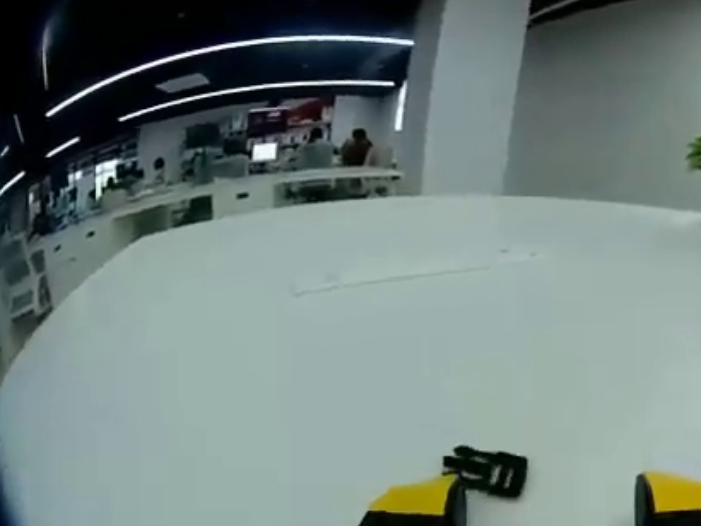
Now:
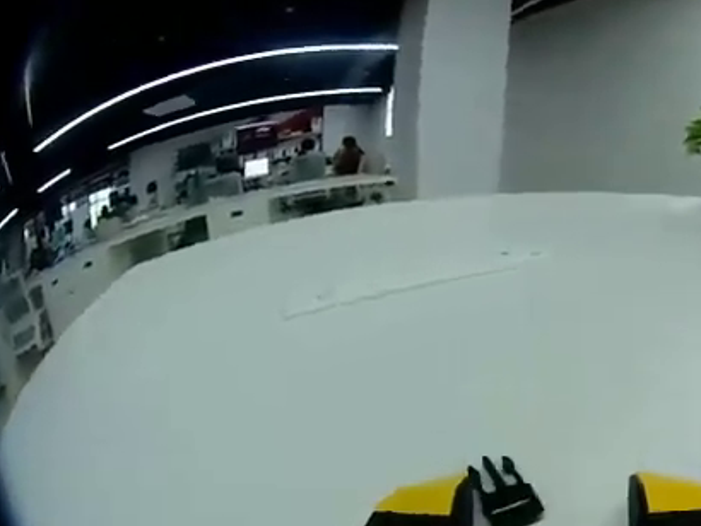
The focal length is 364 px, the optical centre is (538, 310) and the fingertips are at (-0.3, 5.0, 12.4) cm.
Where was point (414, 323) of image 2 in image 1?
[416, 307]
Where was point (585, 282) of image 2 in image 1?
[580, 282]
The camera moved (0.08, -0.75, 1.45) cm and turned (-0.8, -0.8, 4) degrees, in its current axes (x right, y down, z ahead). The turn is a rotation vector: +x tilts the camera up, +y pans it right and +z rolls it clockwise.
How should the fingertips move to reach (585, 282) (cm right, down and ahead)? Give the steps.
In image 1: (580, 282)
Lens distortion: small
Without the rotation = (580, 282) rotated by (0.8, 0.8, -4) degrees = (583, 274)
Shift in y = 274 - 282 = -8 px, too small to triangulate
Depth ≈ 32.4 cm
Right of the camera = (x - centre x) × depth / focal length = (585 - 538) × 32.4 / 364 = 4.2 cm
Down from the camera = (y - centre y) × depth / focal length = (282 - 310) × 32.4 / 364 = -2.5 cm
Offset = (right, down, depth) - fingertips = (4.2, -2.5, 32.4) - (-0.3, 5.0, 12.4) = (4.5, -7.5, 20.0) cm
Between the fingers? no
